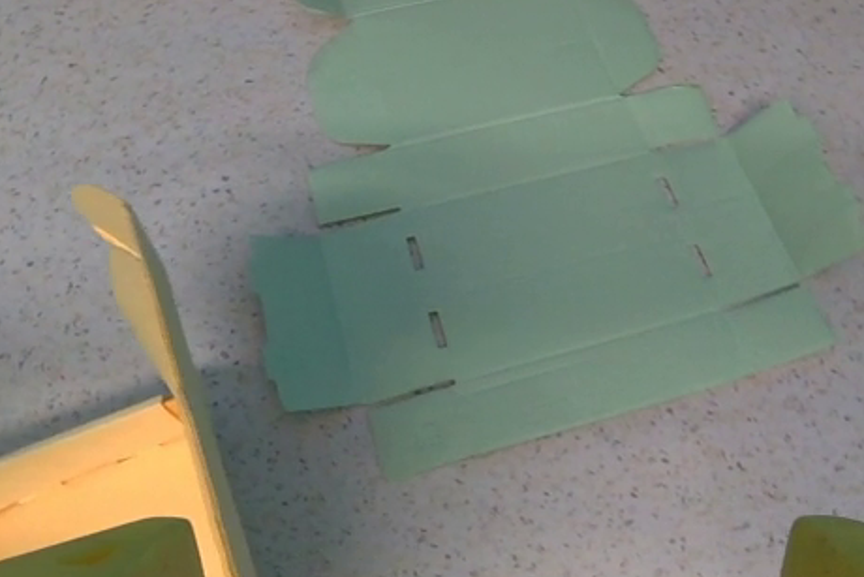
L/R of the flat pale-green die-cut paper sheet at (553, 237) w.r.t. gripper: right
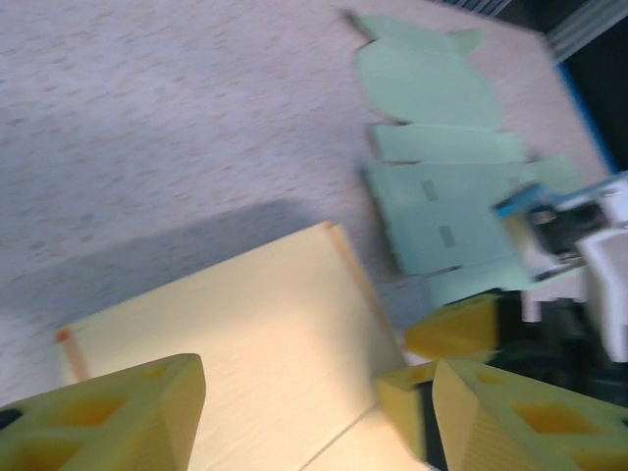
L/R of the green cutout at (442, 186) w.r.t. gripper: right
